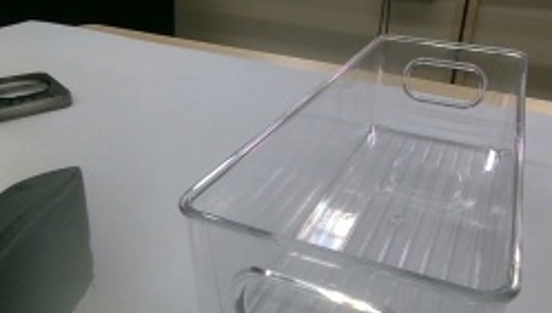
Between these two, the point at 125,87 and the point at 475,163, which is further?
the point at 125,87

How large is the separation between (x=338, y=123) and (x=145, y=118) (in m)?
0.175

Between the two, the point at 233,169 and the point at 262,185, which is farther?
the point at 262,185

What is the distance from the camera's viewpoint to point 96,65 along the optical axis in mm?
516

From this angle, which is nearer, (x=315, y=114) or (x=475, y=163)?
(x=315, y=114)

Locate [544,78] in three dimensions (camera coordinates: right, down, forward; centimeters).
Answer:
(78.8, -22.8, 139.9)

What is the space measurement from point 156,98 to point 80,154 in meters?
0.110

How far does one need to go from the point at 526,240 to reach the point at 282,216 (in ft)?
0.430

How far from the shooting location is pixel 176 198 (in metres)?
0.288

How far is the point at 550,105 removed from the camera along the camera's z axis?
48.3 centimetres

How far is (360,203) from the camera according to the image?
0.934 ft

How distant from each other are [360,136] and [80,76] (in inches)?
11.65

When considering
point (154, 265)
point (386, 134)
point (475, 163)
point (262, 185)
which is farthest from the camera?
point (386, 134)

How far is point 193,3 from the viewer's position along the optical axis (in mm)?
1814

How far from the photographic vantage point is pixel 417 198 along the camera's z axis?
0.290 m

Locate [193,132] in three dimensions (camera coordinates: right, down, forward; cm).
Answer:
(-6.3, -1.9, 37.0)

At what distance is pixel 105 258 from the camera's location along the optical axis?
239 mm

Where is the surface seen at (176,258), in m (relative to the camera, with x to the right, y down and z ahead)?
(-0.049, 0.050, 0.239)

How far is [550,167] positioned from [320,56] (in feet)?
4.580

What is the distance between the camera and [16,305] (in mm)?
64

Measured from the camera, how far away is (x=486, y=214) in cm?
27.4

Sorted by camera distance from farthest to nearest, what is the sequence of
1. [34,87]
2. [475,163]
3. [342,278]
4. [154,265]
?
[34,87], [475,163], [154,265], [342,278]

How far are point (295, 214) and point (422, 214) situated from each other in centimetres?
7.5
